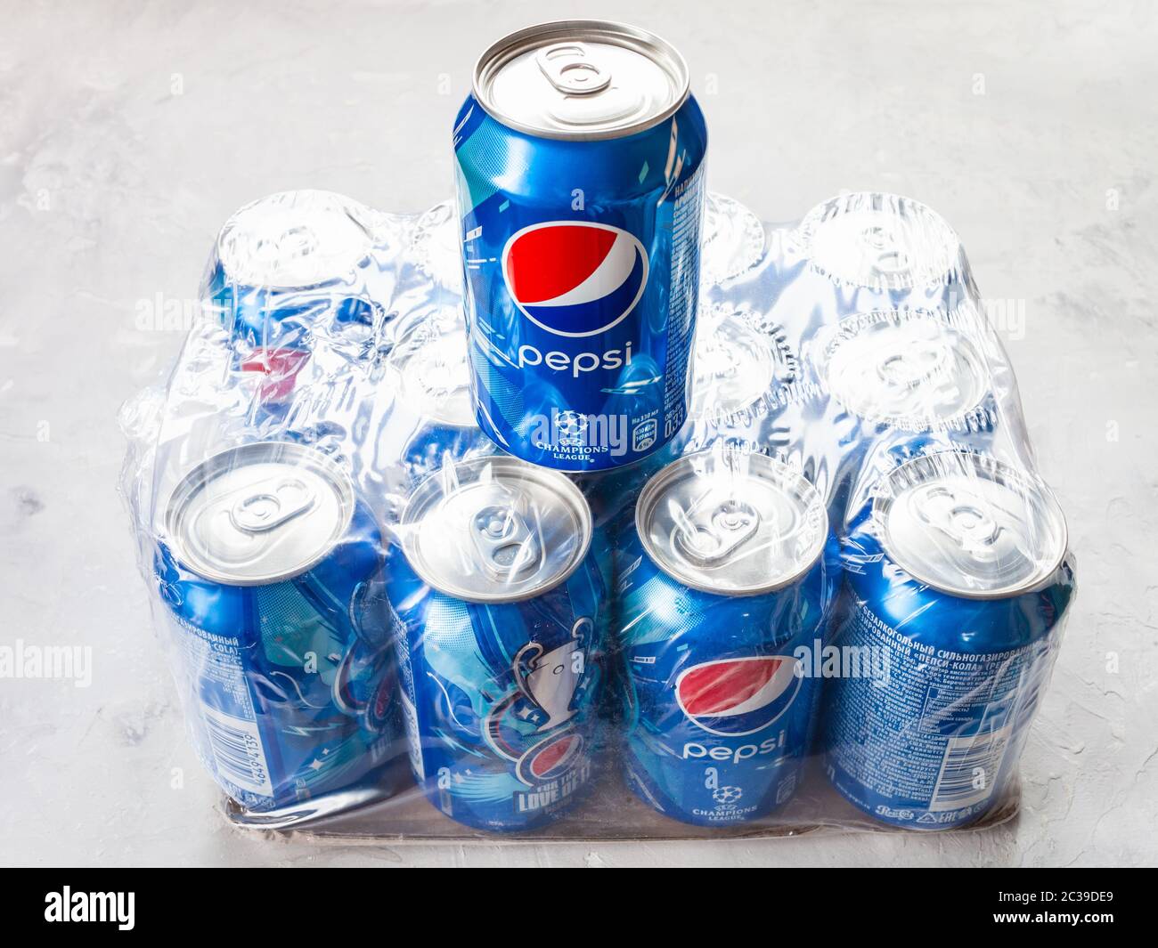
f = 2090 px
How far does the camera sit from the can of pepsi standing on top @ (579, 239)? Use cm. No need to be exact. 52 cm.
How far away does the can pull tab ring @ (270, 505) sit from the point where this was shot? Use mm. 573 mm.
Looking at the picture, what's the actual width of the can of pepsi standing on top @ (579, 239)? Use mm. 59 mm.
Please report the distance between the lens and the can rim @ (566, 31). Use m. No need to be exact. 0.55 m.
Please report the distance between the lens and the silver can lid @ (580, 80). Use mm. 528 mm.
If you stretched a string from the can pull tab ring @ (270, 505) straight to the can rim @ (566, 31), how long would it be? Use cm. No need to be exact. 15 cm.
